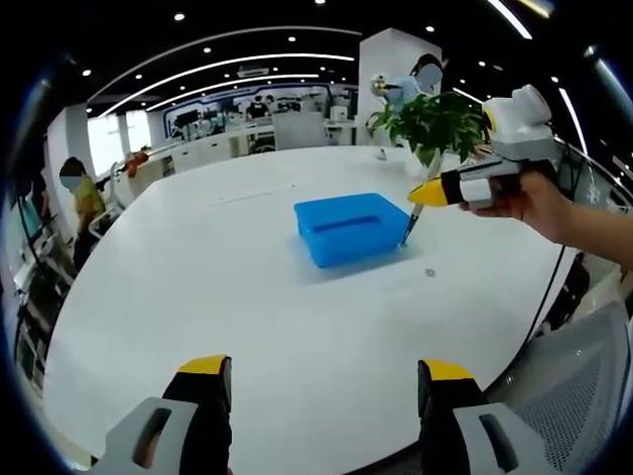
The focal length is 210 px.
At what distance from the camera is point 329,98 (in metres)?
4.431

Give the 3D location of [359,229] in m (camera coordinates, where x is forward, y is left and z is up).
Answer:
(0.385, -0.078, 0.015)

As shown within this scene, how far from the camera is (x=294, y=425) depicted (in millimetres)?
134

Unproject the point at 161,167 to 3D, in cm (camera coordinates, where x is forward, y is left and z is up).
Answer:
(231.5, 218.3, 102.7)

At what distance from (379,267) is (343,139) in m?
3.661

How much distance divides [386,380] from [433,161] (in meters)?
0.641

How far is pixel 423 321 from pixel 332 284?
0.424ft

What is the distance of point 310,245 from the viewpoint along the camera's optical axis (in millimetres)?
300

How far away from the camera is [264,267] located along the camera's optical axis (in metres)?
0.312

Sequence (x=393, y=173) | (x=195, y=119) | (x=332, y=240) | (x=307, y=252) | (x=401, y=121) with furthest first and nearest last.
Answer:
1. (x=195, y=119)
2. (x=393, y=173)
3. (x=401, y=121)
4. (x=307, y=252)
5. (x=332, y=240)

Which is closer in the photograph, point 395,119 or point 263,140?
point 395,119

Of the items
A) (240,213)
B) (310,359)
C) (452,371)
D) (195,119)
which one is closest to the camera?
(452,371)

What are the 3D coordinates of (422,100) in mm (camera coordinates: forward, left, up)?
(526, -335, 456)

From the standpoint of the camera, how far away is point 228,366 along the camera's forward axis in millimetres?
88

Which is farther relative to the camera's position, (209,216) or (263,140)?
(263,140)

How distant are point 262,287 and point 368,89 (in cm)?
333.4

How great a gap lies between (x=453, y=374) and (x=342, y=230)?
0.321 meters

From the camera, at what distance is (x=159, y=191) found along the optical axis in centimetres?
70.3

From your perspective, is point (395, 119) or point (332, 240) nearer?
point (332, 240)

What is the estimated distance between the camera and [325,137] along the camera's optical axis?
1.635 m

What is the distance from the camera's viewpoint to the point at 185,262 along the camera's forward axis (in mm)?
326

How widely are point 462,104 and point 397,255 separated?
1.871 feet

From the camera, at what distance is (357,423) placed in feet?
0.438
